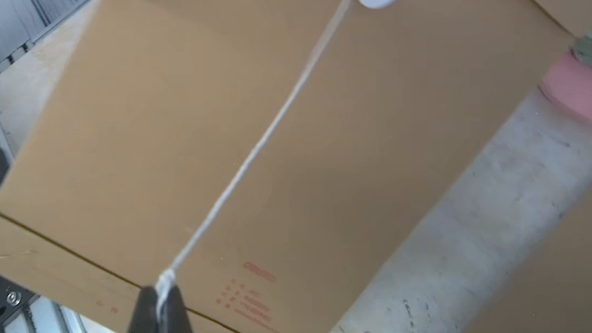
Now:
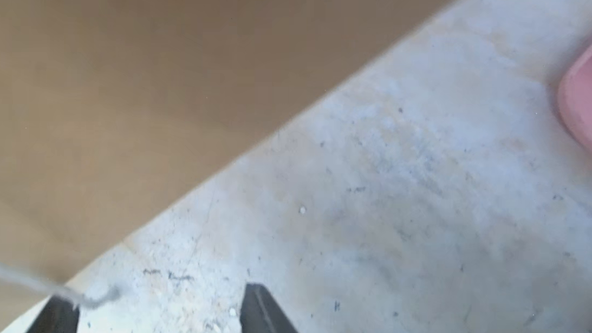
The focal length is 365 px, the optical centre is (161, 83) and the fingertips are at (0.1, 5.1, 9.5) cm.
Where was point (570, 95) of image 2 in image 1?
[547, 77]
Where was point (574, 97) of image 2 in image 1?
[549, 78]
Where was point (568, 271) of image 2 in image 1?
[541, 173]
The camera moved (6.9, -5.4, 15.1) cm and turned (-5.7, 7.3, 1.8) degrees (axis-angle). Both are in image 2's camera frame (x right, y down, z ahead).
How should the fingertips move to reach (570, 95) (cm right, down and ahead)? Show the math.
Same point in image 1: (547, 77)
Lens distortion: small
Corrected for the turn = (547, 77) rotated by (5.7, -7.3, -1.8) degrees = (461, 33)
Shift in x = 461 - 570 = -109 px
Pixels from centre = 461 - 161 = 300 px
Depth = (focal length · move right - pixels from centre · move ahead) / shift = (365 · 6.9 - 300 · 15.1) / (-109) = (2518.5 - 4530) / (-109) = -2011.5 / (-109) = 18.5 cm
Right of the camera = (x - centre x) · depth / focal length = (570 - 161) · 18.5 / 365 = 20.7 cm
Down from the camera = (y - centre y) · depth / focal length = (95 - 83) · 18.5 / 365 = 0.6 cm
From the fingertips = (right, down, depth) - fingertips = (20.7, 0.6, 18.5) - (0.1, 5.1, 9.5) = (20.6, -4.5, 9.0) cm
Between the fingers? no
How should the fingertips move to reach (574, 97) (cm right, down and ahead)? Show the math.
Same point in image 1: (549, 78)
Lens distortion: small
Corrected for the turn = (549, 78) rotated by (5.7, -7.3, -1.8) degrees = (463, 34)
Shift in x = 463 - 574 = -111 px
Pixels from centre = 463 - 161 = 302 px
Depth = (focal length · move right - pixels from centre · move ahead) / shift = (365 · 6.9 - 302 · 15.1) / (-111) = (2518.5 - 4560.2) / (-111) = -2041.7 / (-111) = 18.4 cm
Right of the camera = (x - centre x) · depth / focal length = (574 - 161) · 18.4 / 365 = 20.8 cm
Down from the camera = (y - centre y) · depth / focal length = (97 - 83) · 18.4 / 365 = 0.7 cm
From the fingertips = (right, down, depth) - fingertips = (20.8, 0.7, 18.4) - (0.1, 5.1, 9.5) = (20.7, -4.4, 8.9) cm
Between the fingers? no
